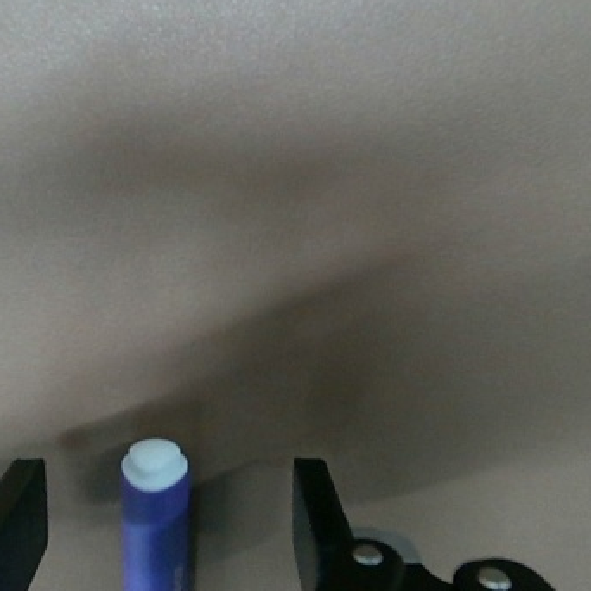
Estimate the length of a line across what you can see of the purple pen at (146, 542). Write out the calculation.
Real size ≈ 1.5 cm
Opposite edges: (121, 543), (190, 542)
Apparent size = √((190 − 121)² + (543 − 542)²) = 69 px
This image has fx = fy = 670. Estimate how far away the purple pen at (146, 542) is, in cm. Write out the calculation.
Depth = focal length × real size ÷ apparent size = 670 × 1.5 ÷ 69 = 14.6 cm
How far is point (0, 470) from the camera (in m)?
0.155
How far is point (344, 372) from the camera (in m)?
0.148
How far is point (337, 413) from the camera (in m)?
0.150
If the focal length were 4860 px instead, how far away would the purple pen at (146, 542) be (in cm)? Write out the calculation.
Depth = focal length × real size ÷ apparent size = 4860 × 1.5 ÷ 69 = 105.7 cm
